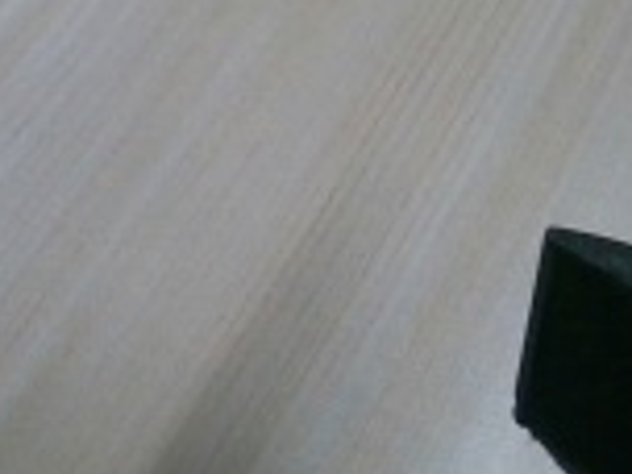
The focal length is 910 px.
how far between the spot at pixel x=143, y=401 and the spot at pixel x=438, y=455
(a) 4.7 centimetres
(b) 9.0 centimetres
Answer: a
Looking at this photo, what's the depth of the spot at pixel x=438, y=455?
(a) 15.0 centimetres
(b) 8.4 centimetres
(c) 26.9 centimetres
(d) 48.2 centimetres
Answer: a
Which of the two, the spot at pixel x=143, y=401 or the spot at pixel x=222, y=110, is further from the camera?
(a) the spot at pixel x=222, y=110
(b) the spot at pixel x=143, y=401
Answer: a
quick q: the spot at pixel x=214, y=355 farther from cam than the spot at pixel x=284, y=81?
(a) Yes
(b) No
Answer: b
